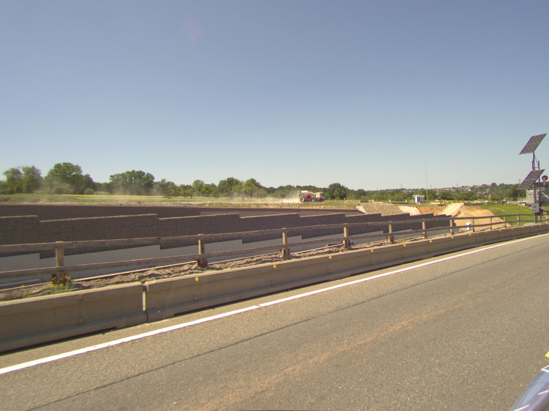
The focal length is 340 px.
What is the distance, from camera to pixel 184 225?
1447 inches

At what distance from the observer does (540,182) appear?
23.5 metres

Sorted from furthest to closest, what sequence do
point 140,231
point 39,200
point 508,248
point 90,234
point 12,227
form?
point 39,200, point 140,231, point 90,234, point 12,227, point 508,248

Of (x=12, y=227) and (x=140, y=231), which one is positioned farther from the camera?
(x=140, y=231)

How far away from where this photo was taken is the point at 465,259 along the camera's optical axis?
29.0 ft

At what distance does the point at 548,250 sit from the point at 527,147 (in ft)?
54.9

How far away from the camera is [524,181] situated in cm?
2308

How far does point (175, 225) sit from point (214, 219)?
4.65m

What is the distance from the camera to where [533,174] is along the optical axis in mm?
22863

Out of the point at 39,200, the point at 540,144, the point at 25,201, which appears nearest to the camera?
the point at 540,144

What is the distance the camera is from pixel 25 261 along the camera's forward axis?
27.8 m

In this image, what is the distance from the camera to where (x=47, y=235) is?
95.1 feet

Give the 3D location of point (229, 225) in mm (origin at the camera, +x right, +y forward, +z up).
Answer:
(-5373, 40228, -2235)

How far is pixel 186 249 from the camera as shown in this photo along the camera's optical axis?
3653cm

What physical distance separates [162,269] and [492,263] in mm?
31169

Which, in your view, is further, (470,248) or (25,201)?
(25,201)

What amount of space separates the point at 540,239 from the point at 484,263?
7998 mm

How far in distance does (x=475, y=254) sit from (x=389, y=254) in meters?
3.18

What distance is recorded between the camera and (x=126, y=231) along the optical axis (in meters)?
33.0

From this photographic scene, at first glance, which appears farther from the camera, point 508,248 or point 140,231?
point 140,231

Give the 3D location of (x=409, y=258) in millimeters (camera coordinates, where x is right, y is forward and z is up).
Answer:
(3542, 8941, -1335)

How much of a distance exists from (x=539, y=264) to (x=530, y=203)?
1987cm

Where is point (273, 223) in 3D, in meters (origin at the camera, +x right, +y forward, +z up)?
(-0.11, 44.62, -2.30)
